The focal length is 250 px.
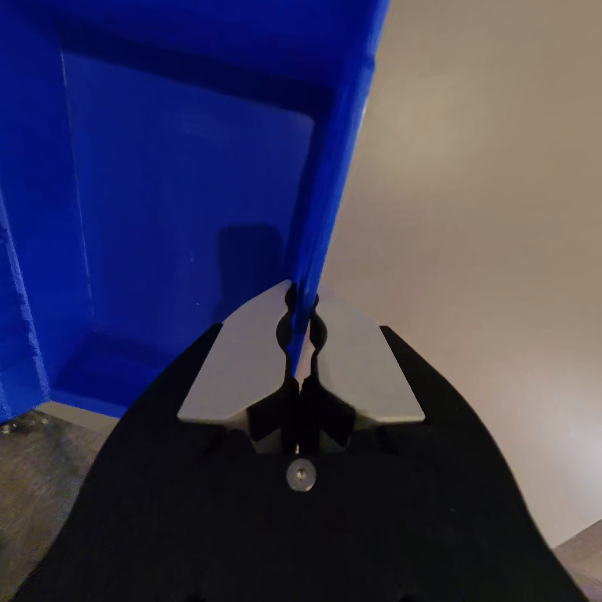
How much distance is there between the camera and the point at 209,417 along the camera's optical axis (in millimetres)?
64

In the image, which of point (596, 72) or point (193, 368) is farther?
point (596, 72)

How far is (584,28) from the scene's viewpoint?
137 millimetres

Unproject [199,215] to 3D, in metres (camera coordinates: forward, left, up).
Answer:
(0.197, 0.079, 0.067)

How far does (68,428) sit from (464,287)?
0.605 m

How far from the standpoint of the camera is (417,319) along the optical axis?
213mm

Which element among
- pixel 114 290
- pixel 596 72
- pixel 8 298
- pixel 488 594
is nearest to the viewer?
pixel 488 594

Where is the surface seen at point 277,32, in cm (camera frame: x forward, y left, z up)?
(12.4, 1.2, 13.2)

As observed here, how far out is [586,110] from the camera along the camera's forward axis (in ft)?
0.492

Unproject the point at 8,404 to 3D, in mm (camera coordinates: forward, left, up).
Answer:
(188, 218, -78)

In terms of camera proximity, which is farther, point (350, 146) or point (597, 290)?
point (597, 290)

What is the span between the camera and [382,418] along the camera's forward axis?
64 mm

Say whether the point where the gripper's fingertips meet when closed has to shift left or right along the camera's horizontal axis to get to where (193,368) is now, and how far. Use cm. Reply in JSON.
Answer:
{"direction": "left", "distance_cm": 3.3}

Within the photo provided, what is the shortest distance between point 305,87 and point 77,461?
0.603 metres

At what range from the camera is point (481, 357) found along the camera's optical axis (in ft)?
0.719

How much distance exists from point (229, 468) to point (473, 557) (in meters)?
0.044

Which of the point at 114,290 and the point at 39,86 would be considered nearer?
the point at 39,86

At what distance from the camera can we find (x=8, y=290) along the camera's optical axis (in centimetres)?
17.3

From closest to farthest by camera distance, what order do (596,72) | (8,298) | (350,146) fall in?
(350,146) < (596,72) < (8,298)

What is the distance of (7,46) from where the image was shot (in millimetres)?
142

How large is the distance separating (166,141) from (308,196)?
10.7 cm

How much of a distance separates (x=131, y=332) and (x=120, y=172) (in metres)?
0.143

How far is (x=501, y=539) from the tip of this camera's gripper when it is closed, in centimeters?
11.8

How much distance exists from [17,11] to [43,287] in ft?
0.541

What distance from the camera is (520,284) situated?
19.2 cm

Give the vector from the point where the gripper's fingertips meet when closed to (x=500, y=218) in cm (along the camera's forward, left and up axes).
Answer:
(3.2, -14.0, 4.9)

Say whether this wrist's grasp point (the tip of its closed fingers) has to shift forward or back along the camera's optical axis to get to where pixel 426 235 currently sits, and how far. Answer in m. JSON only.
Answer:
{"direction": "forward", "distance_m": 0.042}
